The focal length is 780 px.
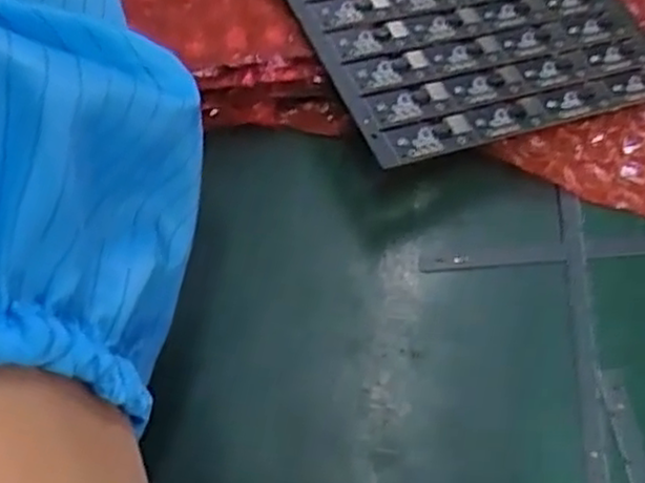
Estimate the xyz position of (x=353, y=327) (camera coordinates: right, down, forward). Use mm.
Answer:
(8, 22, 203)

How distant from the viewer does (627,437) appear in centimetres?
18.9

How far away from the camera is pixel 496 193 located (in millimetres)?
220

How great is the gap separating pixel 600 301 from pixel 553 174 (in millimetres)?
39

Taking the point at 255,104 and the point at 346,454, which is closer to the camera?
the point at 346,454

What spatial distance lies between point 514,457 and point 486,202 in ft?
0.231

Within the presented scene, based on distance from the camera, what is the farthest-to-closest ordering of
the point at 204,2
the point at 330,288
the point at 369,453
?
1. the point at 204,2
2. the point at 330,288
3. the point at 369,453

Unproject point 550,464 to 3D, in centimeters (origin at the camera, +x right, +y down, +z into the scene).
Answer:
(5.5, 5.4, 18.6)

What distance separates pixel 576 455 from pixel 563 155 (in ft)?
0.275

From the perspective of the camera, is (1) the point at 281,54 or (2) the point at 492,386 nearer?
(2) the point at 492,386

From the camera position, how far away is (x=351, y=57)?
21.8cm

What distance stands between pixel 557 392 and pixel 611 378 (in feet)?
0.048

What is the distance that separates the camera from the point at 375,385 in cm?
19.7

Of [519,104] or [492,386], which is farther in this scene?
[519,104]

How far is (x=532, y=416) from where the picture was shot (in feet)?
0.628

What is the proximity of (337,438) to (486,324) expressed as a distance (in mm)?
49

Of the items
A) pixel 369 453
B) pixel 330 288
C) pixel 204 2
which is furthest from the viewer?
pixel 204 2

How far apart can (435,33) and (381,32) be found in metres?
0.017

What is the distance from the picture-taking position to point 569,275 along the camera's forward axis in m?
0.208

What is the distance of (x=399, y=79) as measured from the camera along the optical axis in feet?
0.709

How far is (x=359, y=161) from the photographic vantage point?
0.742 ft

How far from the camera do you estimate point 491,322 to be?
0.665 ft

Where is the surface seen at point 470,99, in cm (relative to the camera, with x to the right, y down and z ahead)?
(4.1, -4.0, 21.7)
